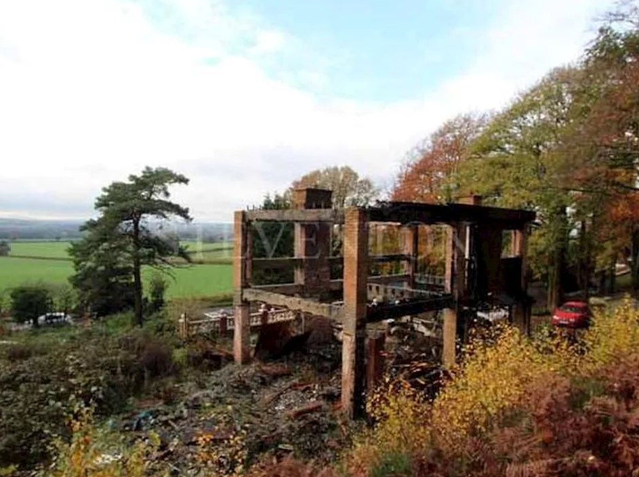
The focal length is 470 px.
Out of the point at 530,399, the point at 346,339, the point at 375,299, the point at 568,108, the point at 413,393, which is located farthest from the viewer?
the point at 568,108

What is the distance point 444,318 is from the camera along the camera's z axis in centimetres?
1442

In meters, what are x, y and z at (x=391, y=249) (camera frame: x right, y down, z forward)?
(3.92, 0.65, 25.86)

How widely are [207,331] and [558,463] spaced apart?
53.0 ft

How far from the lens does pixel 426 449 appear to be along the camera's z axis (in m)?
4.79

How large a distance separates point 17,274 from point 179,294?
10.8 m

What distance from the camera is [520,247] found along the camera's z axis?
52.7ft

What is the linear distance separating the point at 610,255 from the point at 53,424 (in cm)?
2308

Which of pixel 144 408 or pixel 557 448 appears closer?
pixel 557 448

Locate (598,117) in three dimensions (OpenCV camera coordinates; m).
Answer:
(7.70, -3.33, 13.50)

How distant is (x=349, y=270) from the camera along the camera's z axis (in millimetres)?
10846

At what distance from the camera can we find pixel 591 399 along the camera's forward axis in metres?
4.70

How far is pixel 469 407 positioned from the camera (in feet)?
19.5

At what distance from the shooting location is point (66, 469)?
4241mm

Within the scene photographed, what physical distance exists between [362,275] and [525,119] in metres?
14.8

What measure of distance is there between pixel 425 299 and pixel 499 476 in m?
9.12

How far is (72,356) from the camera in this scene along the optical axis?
1208 cm

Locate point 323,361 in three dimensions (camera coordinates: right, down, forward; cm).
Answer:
(12, 410, 1535)

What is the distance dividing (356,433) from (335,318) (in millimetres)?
3116

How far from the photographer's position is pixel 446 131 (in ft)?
87.8

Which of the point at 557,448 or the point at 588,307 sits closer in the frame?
the point at 557,448

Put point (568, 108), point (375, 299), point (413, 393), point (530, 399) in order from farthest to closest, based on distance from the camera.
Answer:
1. point (568, 108)
2. point (375, 299)
3. point (413, 393)
4. point (530, 399)

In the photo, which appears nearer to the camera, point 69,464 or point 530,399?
point 69,464
